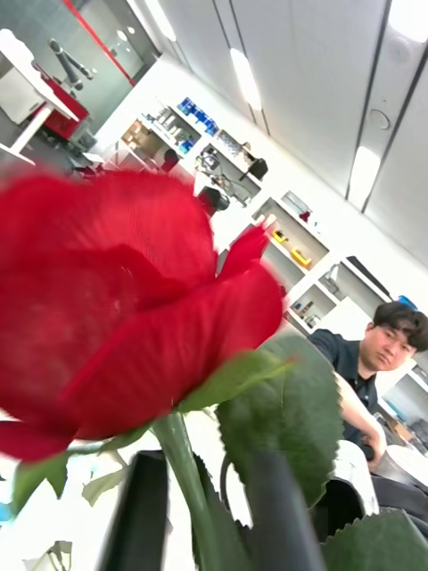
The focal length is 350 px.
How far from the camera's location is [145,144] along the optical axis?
6410 millimetres

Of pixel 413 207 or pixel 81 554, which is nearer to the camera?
pixel 81 554

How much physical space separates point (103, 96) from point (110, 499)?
764.6cm

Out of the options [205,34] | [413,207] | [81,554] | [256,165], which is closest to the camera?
[81,554]

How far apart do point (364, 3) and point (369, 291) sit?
383.0cm

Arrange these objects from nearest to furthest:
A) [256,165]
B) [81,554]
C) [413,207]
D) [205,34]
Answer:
1. [81,554]
2. [413,207]
3. [205,34]
4. [256,165]

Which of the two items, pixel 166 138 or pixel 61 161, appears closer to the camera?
pixel 61 161

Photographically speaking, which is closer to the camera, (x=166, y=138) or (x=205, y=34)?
(x=205, y=34)

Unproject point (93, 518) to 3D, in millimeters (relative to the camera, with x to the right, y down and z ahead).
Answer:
(-148, 290, 429)

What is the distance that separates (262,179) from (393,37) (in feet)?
11.061

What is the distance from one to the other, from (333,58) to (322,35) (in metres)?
0.231

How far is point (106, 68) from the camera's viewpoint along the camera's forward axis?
6412mm

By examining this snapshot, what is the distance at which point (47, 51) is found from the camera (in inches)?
213.36

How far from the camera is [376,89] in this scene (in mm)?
3168

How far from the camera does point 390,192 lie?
4.461 m

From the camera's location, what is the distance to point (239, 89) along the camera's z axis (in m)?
5.572

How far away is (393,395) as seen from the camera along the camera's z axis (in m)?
5.078

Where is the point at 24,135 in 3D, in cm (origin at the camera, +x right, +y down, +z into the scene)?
(-207.7, -167.1, 383.7)

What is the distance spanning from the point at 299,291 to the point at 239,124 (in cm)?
309.6

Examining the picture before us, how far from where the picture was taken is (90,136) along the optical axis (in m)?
6.626

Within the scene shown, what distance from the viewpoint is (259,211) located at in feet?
19.290

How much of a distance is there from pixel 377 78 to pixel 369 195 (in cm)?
214.3

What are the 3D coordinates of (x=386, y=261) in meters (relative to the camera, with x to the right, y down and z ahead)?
(2.723, -0.373, 5.434)
